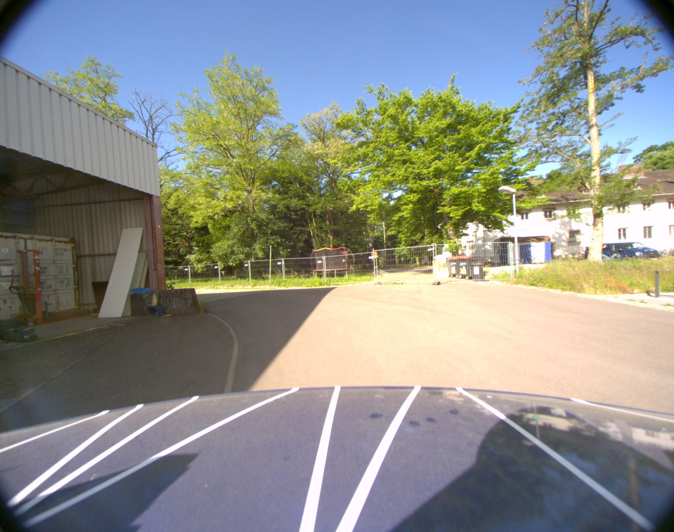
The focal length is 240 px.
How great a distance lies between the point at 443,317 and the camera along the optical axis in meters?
6.30

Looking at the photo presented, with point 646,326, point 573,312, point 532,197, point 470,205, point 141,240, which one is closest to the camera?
point 646,326

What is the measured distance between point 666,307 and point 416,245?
39.4m

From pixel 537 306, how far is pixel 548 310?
0.47 metres

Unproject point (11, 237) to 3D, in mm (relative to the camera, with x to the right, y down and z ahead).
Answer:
(-10052, -958, 7281)

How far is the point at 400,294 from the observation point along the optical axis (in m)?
10.9

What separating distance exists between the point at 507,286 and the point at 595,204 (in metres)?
11.2

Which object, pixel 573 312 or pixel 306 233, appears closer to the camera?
pixel 573 312

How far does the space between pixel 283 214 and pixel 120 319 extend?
94.9ft

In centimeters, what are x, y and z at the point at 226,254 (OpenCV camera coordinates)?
(-930, -119, 1964)

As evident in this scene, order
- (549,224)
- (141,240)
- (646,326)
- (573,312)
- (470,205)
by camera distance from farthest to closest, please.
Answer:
1. (549,224)
2. (470,205)
3. (141,240)
4. (573,312)
5. (646,326)

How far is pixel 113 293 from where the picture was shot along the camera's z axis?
7.45 metres

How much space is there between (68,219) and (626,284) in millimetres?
19193

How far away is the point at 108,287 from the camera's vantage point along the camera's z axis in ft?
24.6

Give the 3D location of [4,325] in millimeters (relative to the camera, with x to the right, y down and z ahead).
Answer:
(-9003, 1541, 6391)

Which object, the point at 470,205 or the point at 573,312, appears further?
the point at 470,205

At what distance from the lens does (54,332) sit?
628 cm

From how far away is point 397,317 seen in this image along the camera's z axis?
6.74m

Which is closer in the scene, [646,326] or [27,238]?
[646,326]

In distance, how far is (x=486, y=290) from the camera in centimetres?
1133

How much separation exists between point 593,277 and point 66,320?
1828cm

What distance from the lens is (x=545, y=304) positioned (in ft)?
25.3

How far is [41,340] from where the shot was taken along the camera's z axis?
5.55 m
